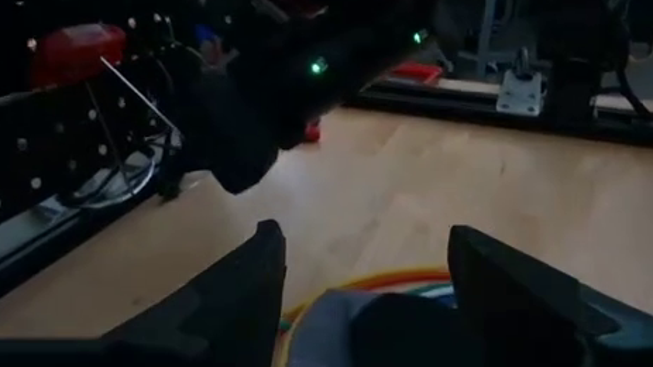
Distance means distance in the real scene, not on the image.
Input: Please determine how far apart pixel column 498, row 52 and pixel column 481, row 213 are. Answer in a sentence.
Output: The direct distance between pixel column 498, row 52 and pixel column 481, row 213 works out to 295.0 centimetres.
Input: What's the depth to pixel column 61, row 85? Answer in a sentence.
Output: In this image, the depth of pixel column 61, row 85 is roughly 34.8 centimetres.
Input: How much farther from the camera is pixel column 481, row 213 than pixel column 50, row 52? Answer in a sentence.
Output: Along the optical axis, pixel column 481, row 213 is offset behind pixel column 50, row 52 by 9.3 centimetres.
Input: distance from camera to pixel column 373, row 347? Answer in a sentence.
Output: In this image, the depth of pixel column 373, row 347 is roughly 22.8 centimetres.
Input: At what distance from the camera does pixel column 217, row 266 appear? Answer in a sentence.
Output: In camera coordinates, pixel column 217, row 266 has a depth of 8.4 centimetres.
